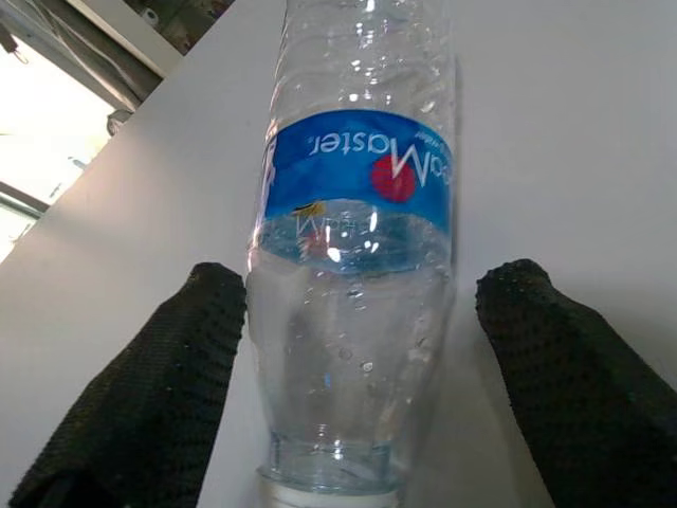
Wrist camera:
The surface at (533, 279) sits 8cm from the camera.
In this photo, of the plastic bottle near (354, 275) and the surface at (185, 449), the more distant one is the plastic bottle near (354, 275).
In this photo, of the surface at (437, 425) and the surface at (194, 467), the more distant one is the surface at (437, 425).
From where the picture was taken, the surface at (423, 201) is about 10cm away.
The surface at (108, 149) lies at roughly 40cm from the camera.
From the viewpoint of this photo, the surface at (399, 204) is 10cm away.
